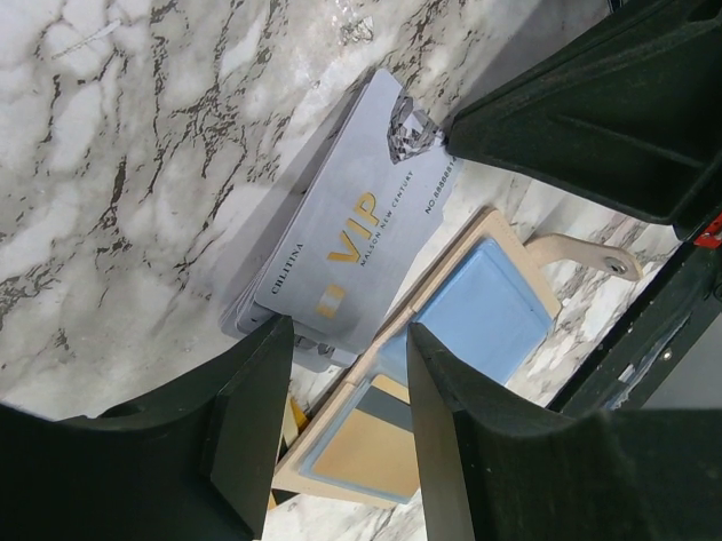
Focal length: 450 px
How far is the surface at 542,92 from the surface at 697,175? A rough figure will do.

5 cm

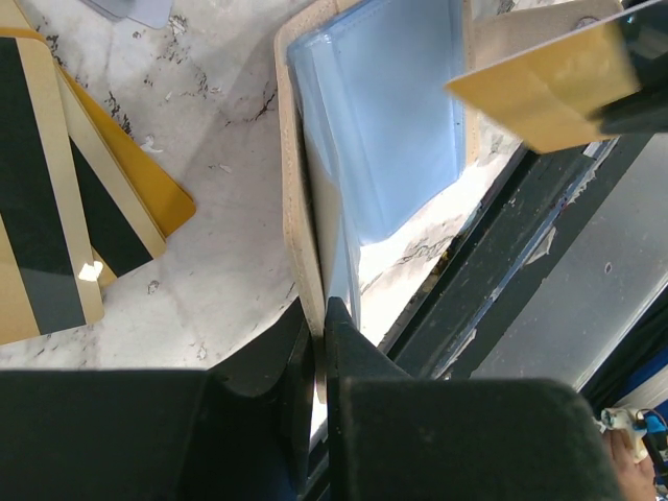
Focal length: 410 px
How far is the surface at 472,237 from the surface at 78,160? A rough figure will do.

23 cm

